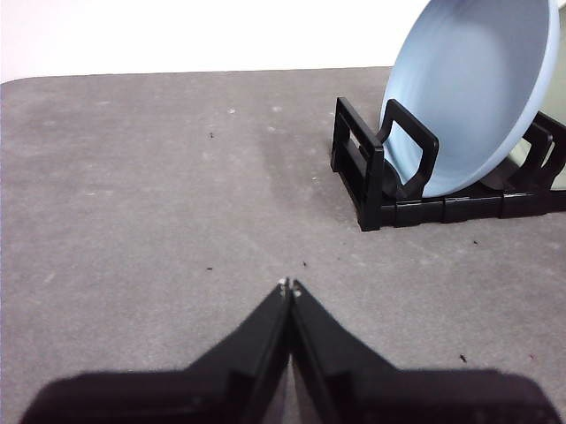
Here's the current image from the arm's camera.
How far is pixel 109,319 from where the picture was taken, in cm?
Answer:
Roughly 26.0 centimeters.
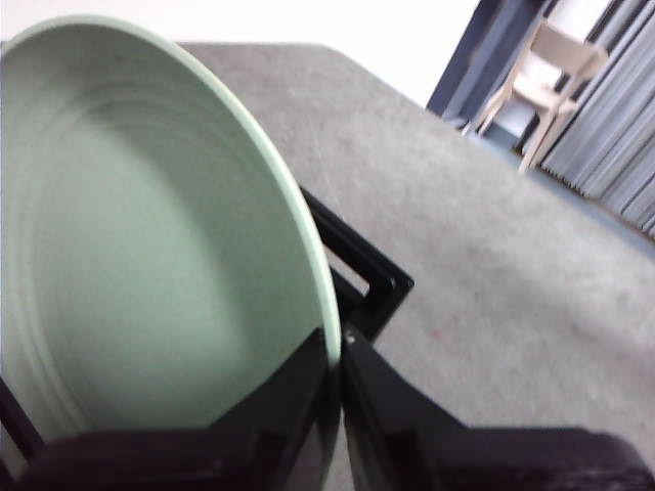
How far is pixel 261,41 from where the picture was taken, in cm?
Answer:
Roughly 77.3 centimeters.
